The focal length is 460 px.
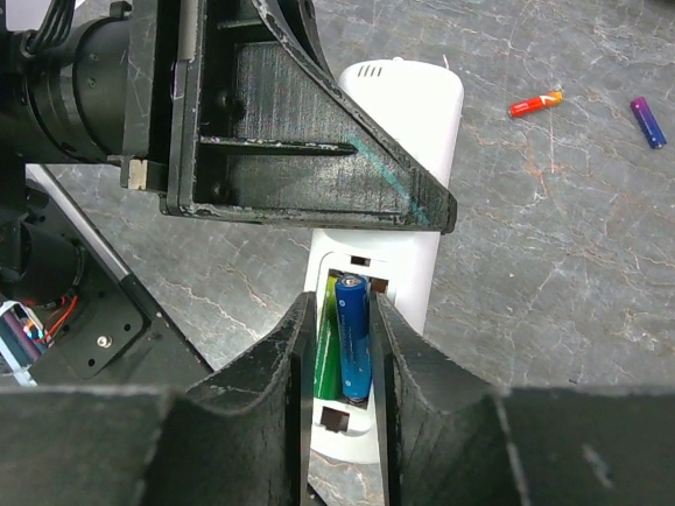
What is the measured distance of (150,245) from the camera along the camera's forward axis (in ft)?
1.333

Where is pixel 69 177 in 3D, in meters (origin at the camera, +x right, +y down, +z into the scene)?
(-0.257, -0.072, 0.439)

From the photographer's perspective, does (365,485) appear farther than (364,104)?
Yes

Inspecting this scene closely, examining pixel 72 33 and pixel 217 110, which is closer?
pixel 217 110

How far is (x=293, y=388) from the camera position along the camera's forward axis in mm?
97

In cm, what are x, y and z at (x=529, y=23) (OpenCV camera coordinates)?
(17.3, -20.6, 39.9)

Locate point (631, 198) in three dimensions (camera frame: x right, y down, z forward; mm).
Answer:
(230, -42, 347)

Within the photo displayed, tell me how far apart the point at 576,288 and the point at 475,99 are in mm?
178

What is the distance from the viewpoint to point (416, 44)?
0.412 m

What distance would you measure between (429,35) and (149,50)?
0.334 metres

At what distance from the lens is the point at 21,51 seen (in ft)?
0.556

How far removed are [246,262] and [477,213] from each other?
0.639 ft

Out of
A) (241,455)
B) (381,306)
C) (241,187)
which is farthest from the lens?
(241,187)

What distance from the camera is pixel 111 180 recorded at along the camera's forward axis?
1.412ft

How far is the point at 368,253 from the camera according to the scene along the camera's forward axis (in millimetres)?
152

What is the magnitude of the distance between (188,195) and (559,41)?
0.384 metres

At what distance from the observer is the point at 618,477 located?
0.030 metres

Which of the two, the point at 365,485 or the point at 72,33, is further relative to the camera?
the point at 365,485

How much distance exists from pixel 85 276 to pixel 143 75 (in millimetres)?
306

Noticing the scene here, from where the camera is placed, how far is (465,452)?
50 millimetres

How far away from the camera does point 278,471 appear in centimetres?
7.8

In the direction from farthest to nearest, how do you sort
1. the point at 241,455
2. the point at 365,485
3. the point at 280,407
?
the point at 365,485, the point at 280,407, the point at 241,455
